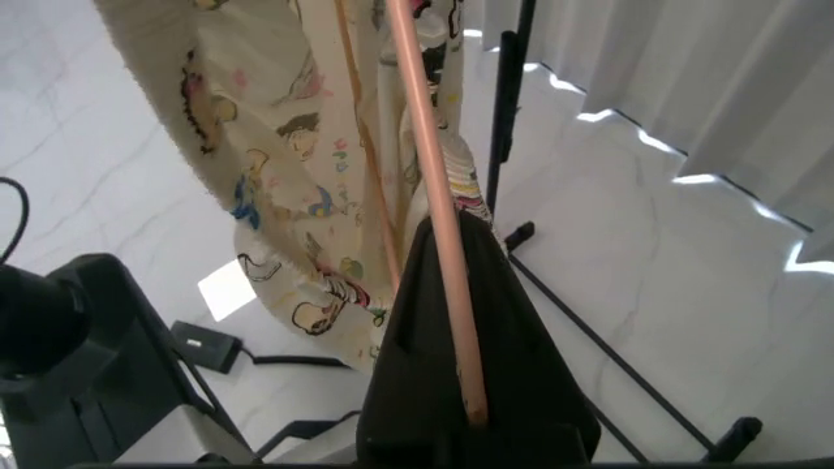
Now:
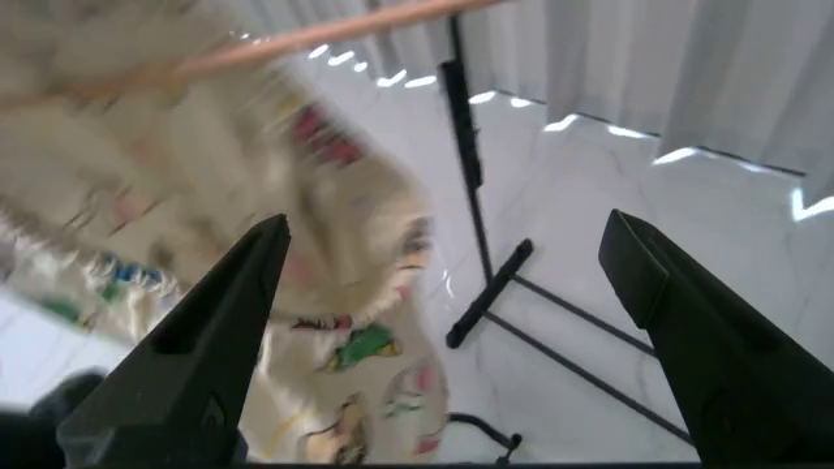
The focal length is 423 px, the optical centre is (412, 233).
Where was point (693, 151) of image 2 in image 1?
[715, 179]
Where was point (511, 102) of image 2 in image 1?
[550, 80]
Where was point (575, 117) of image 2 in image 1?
[610, 113]
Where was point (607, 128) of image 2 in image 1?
[638, 133]
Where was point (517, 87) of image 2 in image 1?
[561, 67]
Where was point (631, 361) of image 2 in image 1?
[594, 362]
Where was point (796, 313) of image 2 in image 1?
[757, 356]
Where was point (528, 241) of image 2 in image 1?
[531, 225]
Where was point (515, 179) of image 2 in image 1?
[534, 160]
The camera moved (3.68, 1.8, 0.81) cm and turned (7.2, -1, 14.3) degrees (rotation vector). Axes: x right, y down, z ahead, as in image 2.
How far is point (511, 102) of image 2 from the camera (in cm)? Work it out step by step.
Match in image 1: (550, 80)
Lens distortion: small
Corrected for the turn = (550, 80) rotated by (-7.2, 1, -14.3) degrees = (518, 108)
Parallax in x = 518 - 511 = 7 px, too small to triangulate
Depth ≈ 163.0 cm
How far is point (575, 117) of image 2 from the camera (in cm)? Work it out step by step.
Match in image 1: (610, 113)
Lens distortion: small
Corrected for the turn = (610, 113) rotated by (-7.2, 1, -14.3) degrees = (584, 123)
Parallax in x = 584 - 575 = 9 px, too small to triangulate
Depth ≈ 149.8 cm
